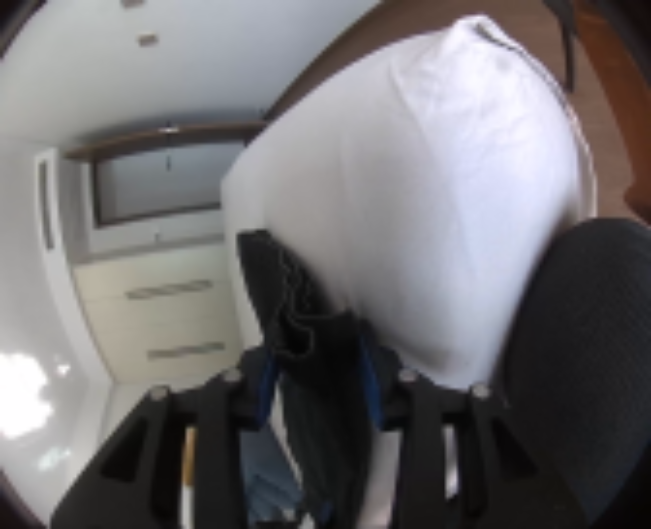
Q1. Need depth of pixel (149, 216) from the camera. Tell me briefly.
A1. Maybe 2.87 m.

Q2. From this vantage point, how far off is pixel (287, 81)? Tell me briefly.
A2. Somewhere near 1.71 m.

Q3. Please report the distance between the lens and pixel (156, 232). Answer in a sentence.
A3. It's roughly 2.89 m from the lens.

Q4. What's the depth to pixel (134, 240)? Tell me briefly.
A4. Maybe 2.77 m.

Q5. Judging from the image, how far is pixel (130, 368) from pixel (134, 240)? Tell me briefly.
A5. Approximately 1.85 m.

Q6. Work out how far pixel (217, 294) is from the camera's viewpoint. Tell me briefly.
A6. Estimated at 2.95 m.

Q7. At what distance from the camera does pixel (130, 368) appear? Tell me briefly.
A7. Looks like 2.63 m.

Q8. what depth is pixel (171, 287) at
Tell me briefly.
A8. Depth: 2.67 m.

